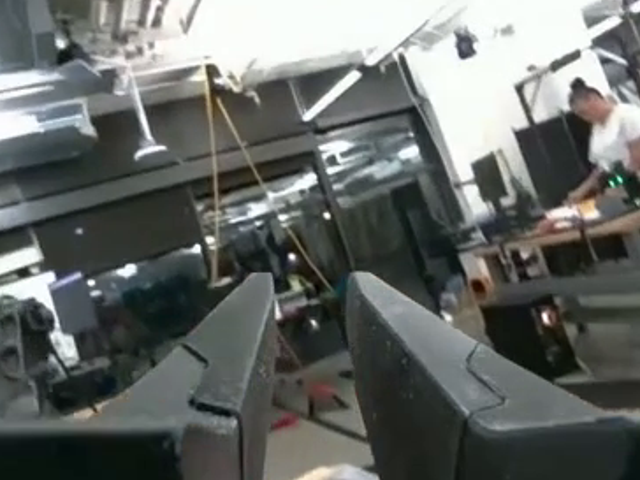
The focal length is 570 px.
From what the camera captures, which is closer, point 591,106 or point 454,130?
point 591,106

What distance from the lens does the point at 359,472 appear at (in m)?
0.871

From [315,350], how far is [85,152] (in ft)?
9.139

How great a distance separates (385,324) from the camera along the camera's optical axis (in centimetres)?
8.6

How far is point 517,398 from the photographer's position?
66mm

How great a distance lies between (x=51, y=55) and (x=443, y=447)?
13.652 ft

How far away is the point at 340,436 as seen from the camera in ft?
12.492

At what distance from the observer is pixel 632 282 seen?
11.127 ft

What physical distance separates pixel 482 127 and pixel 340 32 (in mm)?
1669

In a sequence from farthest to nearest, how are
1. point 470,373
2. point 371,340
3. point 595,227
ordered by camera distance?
point 595,227, point 371,340, point 470,373

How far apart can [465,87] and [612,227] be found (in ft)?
9.043

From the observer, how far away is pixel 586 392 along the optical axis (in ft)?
10.843

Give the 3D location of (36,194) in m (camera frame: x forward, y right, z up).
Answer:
(4.968, -2.555, 0.409)

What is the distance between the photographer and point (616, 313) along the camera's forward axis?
379.3 cm

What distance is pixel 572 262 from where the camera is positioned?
375.1 centimetres

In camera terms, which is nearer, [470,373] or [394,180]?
[470,373]

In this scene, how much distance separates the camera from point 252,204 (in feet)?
17.586

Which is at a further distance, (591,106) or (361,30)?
(361,30)

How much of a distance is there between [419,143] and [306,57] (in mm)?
1443

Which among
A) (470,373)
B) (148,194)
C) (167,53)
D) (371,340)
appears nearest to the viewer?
(470,373)

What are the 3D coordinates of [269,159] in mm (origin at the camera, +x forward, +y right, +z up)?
(5473, -487, 774)

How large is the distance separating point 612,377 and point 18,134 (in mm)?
4468

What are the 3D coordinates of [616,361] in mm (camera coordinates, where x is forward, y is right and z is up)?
(3613, 1742, -712)
